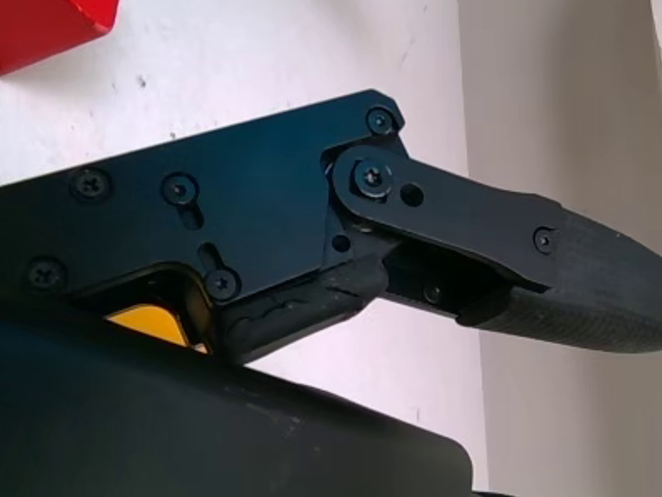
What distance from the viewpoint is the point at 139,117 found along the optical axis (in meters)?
0.29

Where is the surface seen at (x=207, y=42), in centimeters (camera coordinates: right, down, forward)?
(-6.1, -10.3, 34.5)

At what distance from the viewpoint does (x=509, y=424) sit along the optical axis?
2.445 ft

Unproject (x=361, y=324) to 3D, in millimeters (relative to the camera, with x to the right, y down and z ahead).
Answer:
(22, 53, 456)

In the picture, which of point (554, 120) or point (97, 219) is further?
point (554, 120)

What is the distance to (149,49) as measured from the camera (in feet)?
0.99

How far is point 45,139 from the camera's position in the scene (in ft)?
0.80

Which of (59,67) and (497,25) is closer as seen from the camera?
(59,67)

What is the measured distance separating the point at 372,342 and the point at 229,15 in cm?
23.3

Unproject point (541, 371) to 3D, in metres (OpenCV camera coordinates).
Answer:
(0.254, 0.148, 0.762)

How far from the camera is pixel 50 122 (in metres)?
0.25

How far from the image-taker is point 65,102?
254 millimetres

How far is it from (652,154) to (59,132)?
0.81 metres

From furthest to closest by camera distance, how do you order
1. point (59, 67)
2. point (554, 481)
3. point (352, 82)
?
point (554, 481) → point (352, 82) → point (59, 67)

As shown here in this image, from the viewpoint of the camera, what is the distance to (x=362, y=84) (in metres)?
0.53

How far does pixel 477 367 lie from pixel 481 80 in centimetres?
44.2

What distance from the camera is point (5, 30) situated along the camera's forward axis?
0.21 m

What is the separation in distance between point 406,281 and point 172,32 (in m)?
0.26

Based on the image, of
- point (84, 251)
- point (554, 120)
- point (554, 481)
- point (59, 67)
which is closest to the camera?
point (84, 251)

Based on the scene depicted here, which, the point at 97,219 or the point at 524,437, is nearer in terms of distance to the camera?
the point at 97,219

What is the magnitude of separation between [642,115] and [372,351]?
64.0 centimetres

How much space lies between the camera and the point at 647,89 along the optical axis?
90.1cm

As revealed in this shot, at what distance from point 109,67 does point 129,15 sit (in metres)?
0.03
